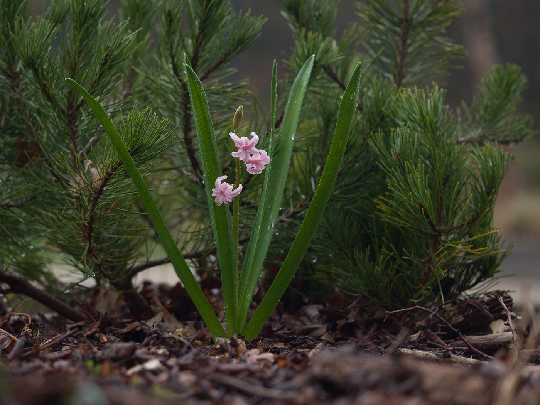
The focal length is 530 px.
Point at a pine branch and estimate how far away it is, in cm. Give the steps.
Pixel: (184, 109)
Opposite edges: (167, 10), (199, 183)
Apparent size = √((199 - 167)² + (183 - 10)²) = 176 px
Actual size ≈ 19.5 cm
Depth = focal length × actual size / apparent size = 530 × 19.5 / 176 = 58.7 cm
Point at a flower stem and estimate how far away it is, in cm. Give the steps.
Pixel: (236, 220)
Opposite edges: (237, 159), (237, 295)
Apparent size = 295 - 159 = 136 px
Actual size ≈ 12.2 cm
Depth = focal length × actual size / apparent size = 530 × 12.2 / 136 = 47.5 cm
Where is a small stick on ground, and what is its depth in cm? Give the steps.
Pixel: (448, 325)
Opposite edges: (386, 311), (493, 357)
Apparent size = √((493 - 386)² + (357 - 311)²) = 116 px
Actual size ≈ 10.1 cm
Depth = focal length × actual size / apparent size = 530 × 10.1 / 116 = 46.1 cm
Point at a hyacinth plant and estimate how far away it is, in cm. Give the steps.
Pixel: (230, 194)
Opposite edges: (217, 336), (275, 64)
Apparent size = √((275 - 217)² + (336 - 64)²) = 278 px
Actual size ≈ 24.8 cm
Depth = focal length × actual size / apparent size = 530 × 24.8 / 278 = 47.3 cm
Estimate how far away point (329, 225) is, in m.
0.572
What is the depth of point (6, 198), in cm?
56.4
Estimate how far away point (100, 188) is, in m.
0.479
